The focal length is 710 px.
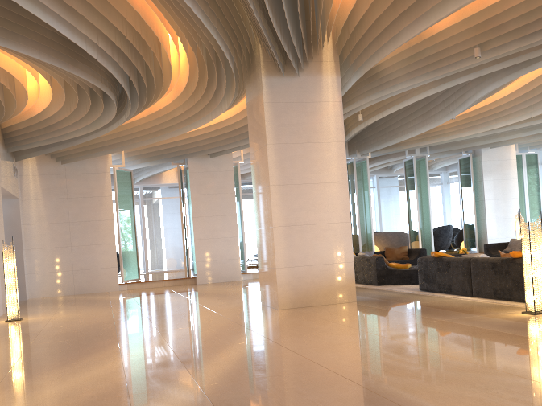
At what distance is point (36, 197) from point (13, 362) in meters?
12.8

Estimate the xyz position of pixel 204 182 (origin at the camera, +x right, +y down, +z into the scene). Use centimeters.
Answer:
(-185, -57, 2027)

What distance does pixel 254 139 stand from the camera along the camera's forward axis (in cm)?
1168

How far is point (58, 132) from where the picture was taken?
51.1ft

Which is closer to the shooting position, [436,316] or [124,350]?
[124,350]

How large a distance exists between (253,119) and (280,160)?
1.13m

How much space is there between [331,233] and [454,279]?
2.00 metres

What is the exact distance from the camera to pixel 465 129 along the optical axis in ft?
61.5

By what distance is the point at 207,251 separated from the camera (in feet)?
66.1

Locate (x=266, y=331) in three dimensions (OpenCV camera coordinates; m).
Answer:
(-0.05, 1.48, 8.17)

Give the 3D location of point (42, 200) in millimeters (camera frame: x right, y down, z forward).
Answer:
(-6028, -44, 19544)

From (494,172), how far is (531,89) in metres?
7.49

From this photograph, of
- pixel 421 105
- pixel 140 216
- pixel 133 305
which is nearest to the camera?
pixel 133 305

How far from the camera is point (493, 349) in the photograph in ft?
18.8

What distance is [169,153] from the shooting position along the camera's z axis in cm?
2025

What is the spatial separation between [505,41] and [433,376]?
6532 mm

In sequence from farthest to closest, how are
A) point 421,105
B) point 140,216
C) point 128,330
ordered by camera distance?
point 140,216 → point 421,105 → point 128,330

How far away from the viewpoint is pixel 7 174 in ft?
55.3

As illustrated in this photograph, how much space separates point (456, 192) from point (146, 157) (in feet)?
46.6

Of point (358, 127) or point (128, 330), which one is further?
point (358, 127)

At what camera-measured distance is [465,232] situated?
2321cm

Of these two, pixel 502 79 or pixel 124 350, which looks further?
pixel 502 79

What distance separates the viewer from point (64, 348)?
8149 mm
